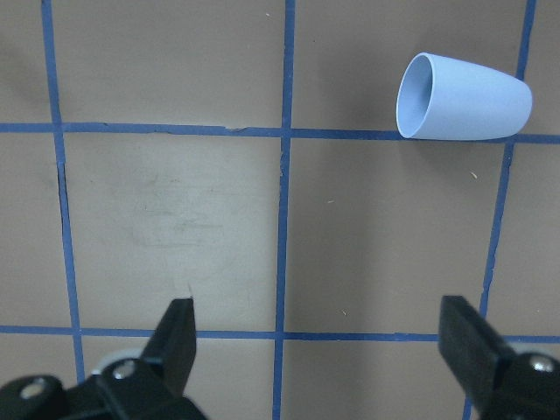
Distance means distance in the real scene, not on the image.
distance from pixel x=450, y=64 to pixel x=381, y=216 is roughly 16.9 centimetres
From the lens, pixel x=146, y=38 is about 40.3 centimetres away.
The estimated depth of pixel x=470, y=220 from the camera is 45.3 centimetres.
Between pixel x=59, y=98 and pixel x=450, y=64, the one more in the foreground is pixel x=450, y=64.
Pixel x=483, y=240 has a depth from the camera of 45.9 centimetres.
